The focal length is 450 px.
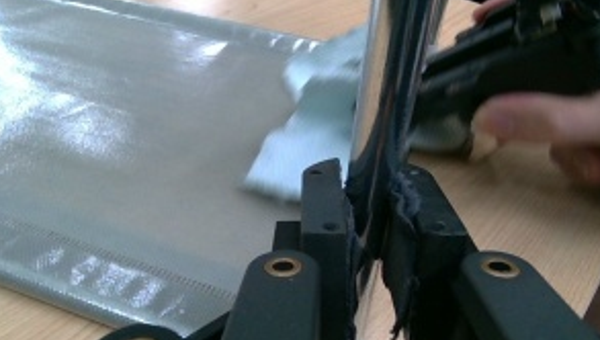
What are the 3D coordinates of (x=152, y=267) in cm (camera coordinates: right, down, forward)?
(-6.3, 4.2, 19.0)

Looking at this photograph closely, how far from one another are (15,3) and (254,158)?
0.286 meters

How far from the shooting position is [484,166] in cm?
26.2

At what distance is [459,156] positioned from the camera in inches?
10.56

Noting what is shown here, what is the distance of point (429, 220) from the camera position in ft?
0.261

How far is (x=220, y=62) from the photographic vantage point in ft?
1.105

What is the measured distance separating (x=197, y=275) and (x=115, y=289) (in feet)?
0.106

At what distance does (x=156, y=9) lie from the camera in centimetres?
39.2

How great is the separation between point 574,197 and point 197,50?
278 millimetres

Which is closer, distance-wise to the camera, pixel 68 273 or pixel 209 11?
pixel 68 273

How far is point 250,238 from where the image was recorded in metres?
0.206

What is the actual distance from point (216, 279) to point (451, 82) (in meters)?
0.143

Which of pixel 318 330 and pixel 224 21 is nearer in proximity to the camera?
pixel 318 330

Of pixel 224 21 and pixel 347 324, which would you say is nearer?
pixel 347 324

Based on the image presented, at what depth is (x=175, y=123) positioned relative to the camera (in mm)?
273

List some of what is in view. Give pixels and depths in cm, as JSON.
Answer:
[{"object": "upright chrome leg", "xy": [394, 70], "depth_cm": 8.1}]

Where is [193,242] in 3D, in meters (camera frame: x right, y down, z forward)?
(-0.048, 0.033, 0.202)

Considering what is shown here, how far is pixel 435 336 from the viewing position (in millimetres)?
81
